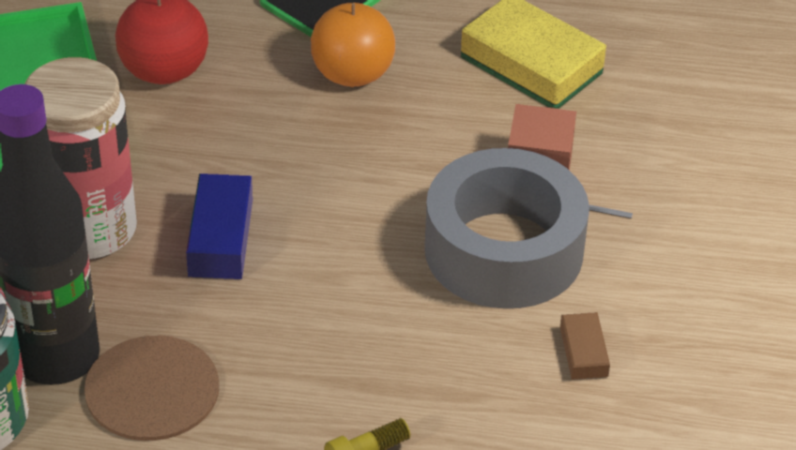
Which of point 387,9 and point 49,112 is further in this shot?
point 387,9

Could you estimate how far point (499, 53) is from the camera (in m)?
1.585

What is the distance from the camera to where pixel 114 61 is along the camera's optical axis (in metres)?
1.611

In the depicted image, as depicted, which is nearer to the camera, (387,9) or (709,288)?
(709,288)

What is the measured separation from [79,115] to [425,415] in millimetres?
308

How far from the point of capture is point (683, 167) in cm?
153.7

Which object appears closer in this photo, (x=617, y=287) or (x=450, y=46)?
(x=617, y=287)

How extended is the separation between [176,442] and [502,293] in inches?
9.97

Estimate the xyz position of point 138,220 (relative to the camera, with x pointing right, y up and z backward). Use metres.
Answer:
(-0.190, 0.003, -1.484)

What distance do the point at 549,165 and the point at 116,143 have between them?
12.30 inches

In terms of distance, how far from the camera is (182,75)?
5.144 ft

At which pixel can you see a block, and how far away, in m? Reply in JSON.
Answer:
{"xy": [585, 346], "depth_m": 1.386}

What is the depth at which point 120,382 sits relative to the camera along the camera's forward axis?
1.369 meters

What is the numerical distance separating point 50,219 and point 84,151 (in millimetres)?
114

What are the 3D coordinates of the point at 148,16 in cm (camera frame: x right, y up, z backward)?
(-19.1, 16.0, -154.9)

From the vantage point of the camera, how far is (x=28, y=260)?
1285mm

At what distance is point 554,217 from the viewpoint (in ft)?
4.806

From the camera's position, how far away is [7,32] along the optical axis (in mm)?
1628
